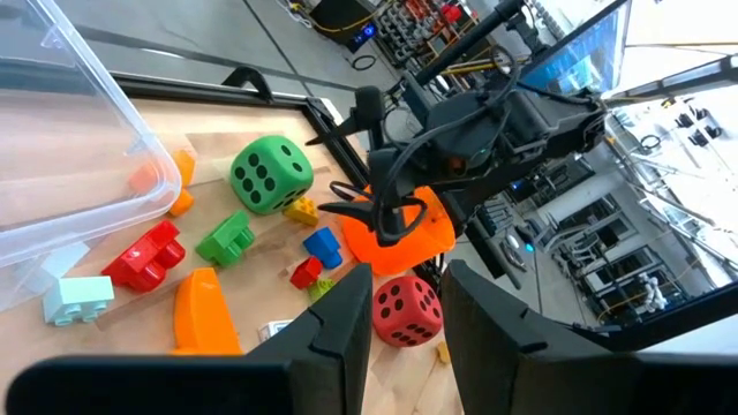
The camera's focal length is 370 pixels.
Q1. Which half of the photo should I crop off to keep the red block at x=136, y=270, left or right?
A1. Right

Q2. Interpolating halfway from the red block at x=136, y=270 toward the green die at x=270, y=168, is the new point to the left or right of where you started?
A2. Right

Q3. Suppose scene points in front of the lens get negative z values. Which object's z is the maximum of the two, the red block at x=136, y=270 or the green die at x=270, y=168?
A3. The red block

